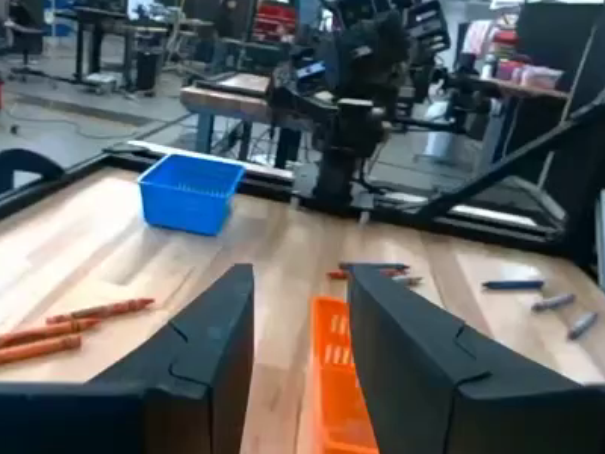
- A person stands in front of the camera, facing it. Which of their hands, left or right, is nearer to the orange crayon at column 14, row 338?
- Right
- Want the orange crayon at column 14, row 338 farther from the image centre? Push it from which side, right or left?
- Right
